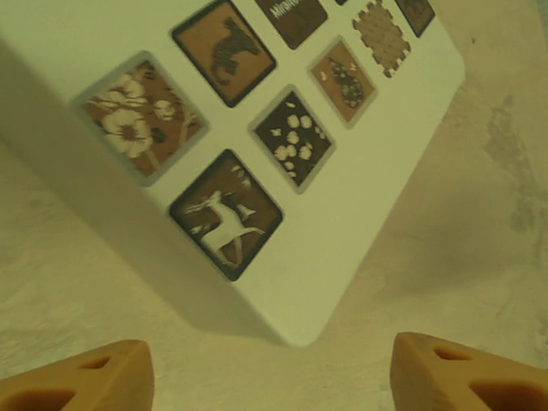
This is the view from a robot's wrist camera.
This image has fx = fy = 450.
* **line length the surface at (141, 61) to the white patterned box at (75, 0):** 1 in
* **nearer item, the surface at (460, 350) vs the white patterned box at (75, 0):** The surface at (460, 350)
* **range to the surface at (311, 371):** 12 in
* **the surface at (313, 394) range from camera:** 11 in
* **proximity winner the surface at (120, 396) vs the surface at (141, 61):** The surface at (120, 396)
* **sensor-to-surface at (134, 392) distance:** 3 in
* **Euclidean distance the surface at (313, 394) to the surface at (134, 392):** 9 in
